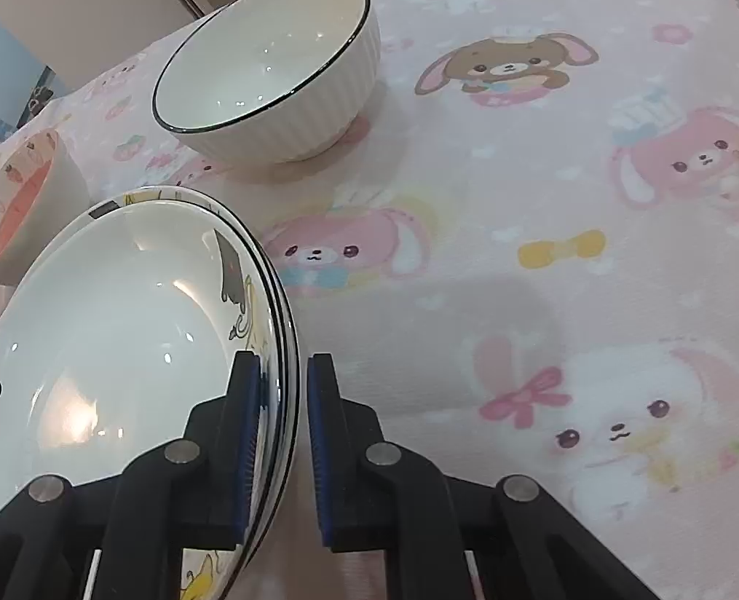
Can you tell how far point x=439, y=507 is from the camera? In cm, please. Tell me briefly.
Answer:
Looking through the camera, point x=439, y=507 is about 7.1 cm away.
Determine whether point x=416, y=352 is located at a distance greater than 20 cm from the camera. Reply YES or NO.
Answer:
NO
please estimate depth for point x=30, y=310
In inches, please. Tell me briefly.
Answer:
From the lens, point x=30, y=310 is about 7.3 in away.
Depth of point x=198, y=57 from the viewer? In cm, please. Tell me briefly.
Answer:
Along the camera's viewing axis, point x=198, y=57 is 20.3 cm out.
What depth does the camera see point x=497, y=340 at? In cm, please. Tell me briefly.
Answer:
From the lens, point x=497, y=340 is about 15.3 cm away.
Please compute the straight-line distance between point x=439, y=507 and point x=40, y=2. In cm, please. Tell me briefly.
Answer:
The distance separating point x=439, y=507 and point x=40, y=2 is roughly 199.6 cm.
